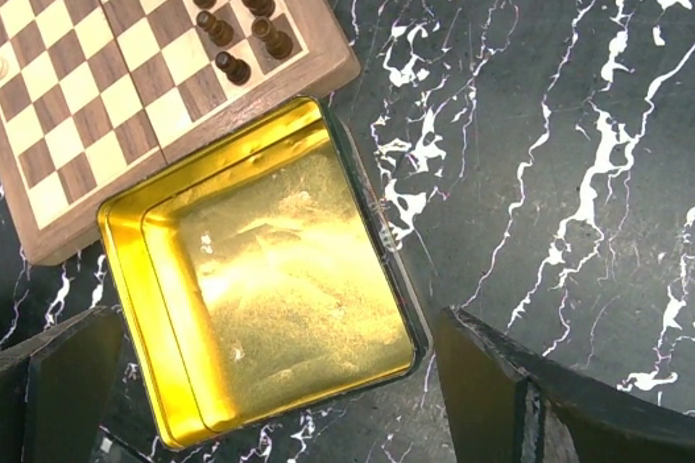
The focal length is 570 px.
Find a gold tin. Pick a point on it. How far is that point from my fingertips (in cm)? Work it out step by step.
Where the fingertips would meet: pixel (272, 320), depth ~ 14.9 cm
Gold tin: pixel (257, 282), depth ~ 39.1 cm
Ahead = object depth - fingertip depth = 39.1 - 14.9 = 24.2 cm
Right of the fingertips ~ -2.3 cm
Down from the fingertips ~ 0.3 cm
Total distance = sqrt(ahead**2 + right**2 + down**2) = sqrt(24.2**2 + (-2.3)**2 + 0.3**2) = 24.3 cm
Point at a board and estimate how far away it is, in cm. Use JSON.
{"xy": [114, 98], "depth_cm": 41.3}
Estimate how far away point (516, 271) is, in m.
0.333
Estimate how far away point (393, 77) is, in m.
0.366
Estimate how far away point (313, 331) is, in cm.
37.4
